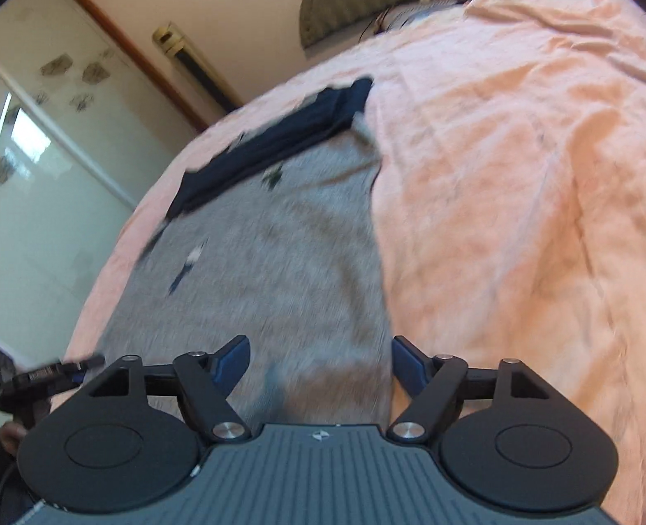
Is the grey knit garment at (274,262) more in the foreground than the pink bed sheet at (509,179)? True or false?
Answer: false
